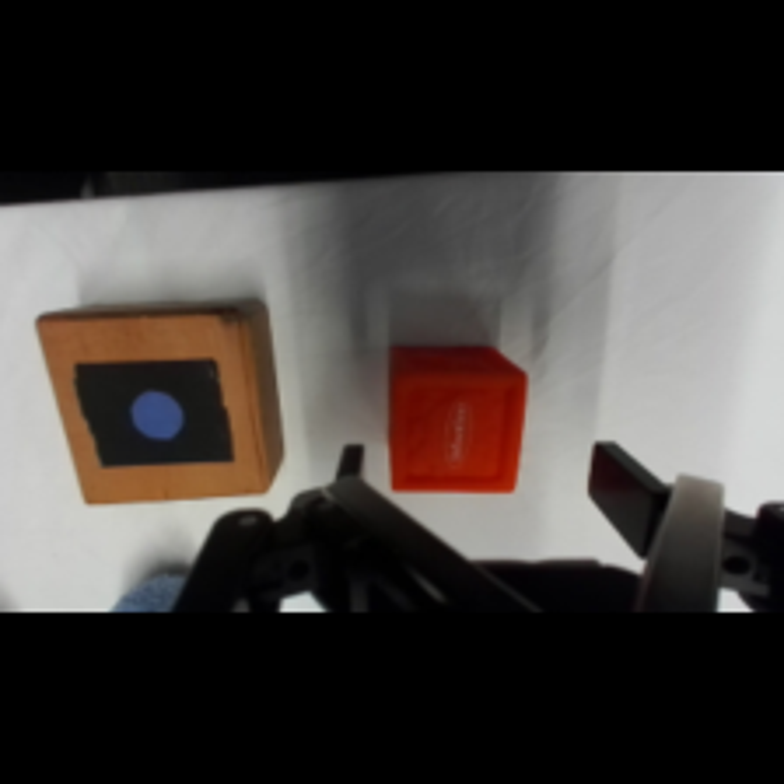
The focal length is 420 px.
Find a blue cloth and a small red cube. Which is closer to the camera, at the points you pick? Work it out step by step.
Blue cloth: at (152, 593), depth ~ 22.1 cm
Small red cube: at (460, 414), depth ~ 17.6 cm
Compare the depths: 17.6 < 22.1
Answer: small red cube
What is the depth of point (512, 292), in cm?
21.3
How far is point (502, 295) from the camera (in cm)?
21.3
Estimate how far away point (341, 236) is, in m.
0.20
